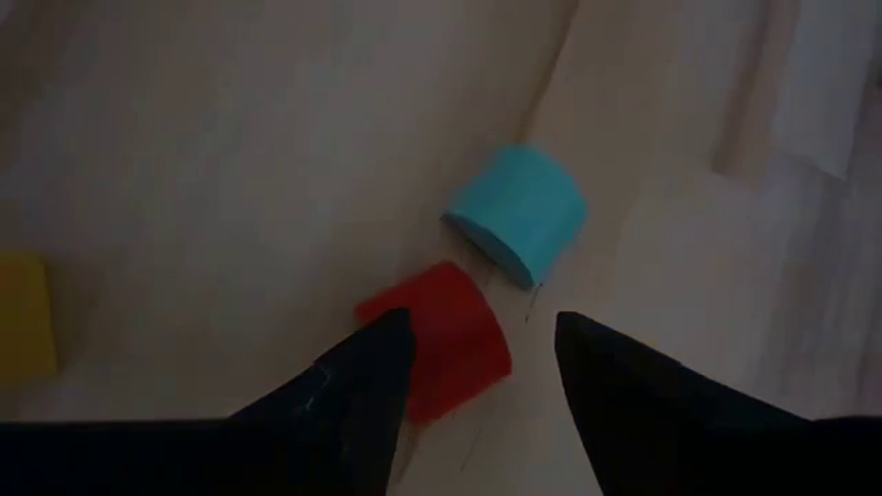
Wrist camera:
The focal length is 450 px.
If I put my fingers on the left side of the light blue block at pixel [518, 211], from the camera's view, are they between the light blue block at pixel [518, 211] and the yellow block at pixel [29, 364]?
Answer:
yes
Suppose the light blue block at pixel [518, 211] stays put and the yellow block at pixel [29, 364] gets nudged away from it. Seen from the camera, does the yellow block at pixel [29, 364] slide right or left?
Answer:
left
